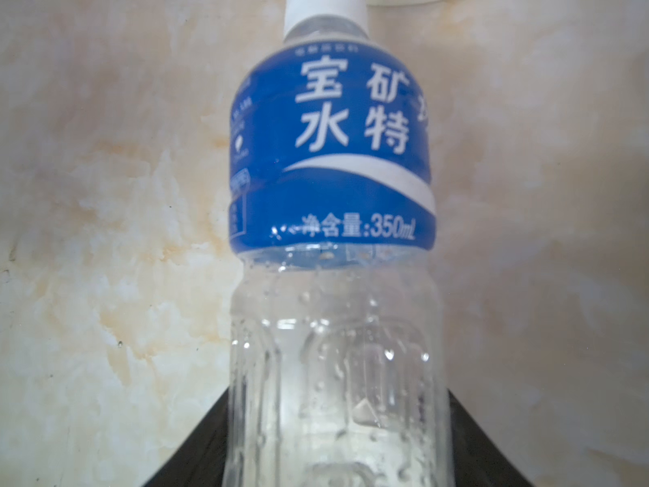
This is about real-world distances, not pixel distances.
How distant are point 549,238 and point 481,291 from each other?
0.110 feet

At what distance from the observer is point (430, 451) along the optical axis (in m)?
0.064

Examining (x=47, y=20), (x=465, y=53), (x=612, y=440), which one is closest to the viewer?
(x=612, y=440)

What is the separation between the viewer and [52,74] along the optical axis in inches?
9.79

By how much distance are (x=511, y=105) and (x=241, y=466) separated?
0.158 meters

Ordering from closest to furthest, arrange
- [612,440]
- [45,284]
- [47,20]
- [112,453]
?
1. [612,440]
2. [112,453]
3. [45,284]
4. [47,20]

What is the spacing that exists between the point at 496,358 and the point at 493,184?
7.0 centimetres

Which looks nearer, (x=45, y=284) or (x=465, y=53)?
(x=465, y=53)

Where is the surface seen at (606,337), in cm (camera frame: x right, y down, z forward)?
(10.6, 3.3, 10.0)

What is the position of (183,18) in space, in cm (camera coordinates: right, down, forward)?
(-10.3, -15.6, 19.9)

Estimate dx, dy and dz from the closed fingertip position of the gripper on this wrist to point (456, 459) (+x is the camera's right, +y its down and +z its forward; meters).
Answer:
(0.025, -0.003, -0.038)

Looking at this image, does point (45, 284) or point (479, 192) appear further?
point (45, 284)

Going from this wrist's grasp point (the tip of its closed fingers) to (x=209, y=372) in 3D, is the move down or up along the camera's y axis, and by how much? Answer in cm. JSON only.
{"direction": "down", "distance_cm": 2.0}

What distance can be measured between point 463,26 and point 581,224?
4.05 inches

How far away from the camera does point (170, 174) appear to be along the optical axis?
18.5 centimetres

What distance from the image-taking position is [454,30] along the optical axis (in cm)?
13.0

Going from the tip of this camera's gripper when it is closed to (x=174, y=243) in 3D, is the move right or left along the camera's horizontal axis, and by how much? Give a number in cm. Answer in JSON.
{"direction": "left", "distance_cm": 9.7}

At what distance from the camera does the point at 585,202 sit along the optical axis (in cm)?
10.6

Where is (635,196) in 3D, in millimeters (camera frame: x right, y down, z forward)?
(121, -17, 101)

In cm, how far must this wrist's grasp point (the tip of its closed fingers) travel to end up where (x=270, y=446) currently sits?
4.5

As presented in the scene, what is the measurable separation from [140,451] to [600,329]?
0.235m

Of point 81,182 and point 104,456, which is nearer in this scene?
point 104,456

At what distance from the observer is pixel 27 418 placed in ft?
0.669

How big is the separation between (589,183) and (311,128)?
0.394ft

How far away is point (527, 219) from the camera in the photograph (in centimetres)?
11.2

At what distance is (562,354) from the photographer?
0.104 m

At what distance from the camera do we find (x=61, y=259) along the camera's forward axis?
0.212m
